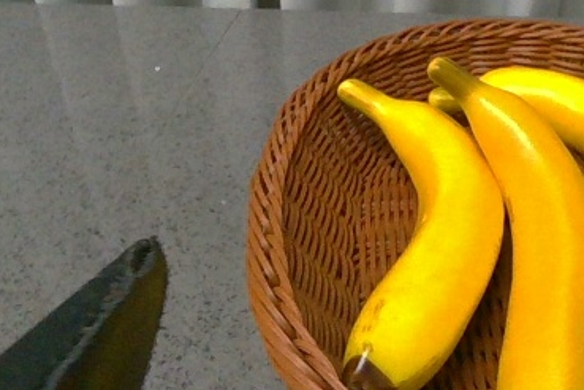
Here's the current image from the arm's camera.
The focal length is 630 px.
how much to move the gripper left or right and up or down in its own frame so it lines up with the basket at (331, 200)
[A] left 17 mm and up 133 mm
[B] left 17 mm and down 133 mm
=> B
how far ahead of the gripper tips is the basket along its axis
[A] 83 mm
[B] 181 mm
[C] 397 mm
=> B
